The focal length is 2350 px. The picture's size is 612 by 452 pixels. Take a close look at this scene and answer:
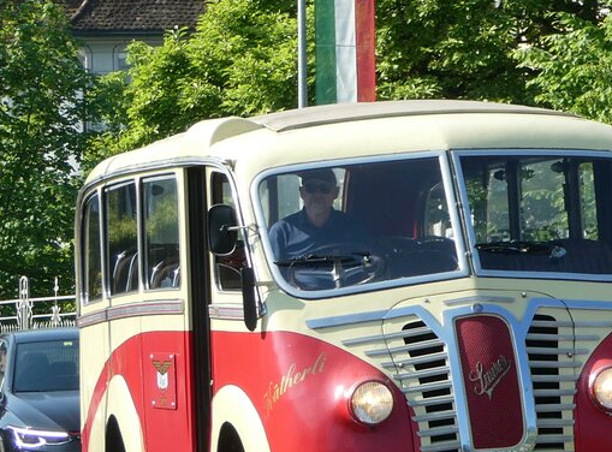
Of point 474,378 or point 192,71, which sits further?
point 192,71

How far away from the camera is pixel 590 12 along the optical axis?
4092 cm

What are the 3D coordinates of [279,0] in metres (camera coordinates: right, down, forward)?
(-0.51, -4.32, 44.97)

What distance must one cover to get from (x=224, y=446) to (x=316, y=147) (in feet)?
5.66

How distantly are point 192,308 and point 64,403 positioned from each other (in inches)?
310

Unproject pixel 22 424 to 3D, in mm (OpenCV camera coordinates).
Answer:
(-2472, 1731, 20682)

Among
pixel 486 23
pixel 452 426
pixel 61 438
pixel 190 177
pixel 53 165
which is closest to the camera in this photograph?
pixel 452 426

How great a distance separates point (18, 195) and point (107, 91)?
156 inches

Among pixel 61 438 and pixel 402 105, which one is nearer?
pixel 402 105

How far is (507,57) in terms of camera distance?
3968cm

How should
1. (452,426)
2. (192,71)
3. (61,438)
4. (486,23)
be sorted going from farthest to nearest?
(192,71) → (486,23) → (61,438) → (452,426)

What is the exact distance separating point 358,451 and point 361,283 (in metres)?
0.94

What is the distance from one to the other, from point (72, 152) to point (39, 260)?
10.1 feet

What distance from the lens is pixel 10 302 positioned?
41.0 m

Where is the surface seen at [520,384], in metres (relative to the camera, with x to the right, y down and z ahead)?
(1.06, 0.78, 11.63)

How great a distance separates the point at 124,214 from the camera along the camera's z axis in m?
15.1

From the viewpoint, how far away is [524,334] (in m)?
11.8

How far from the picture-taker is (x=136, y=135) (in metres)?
47.6

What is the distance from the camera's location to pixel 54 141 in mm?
55345

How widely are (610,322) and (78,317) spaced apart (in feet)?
18.9

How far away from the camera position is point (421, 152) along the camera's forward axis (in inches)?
488

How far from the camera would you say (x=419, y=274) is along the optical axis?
12.0 meters

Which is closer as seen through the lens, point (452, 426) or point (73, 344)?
point (452, 426)
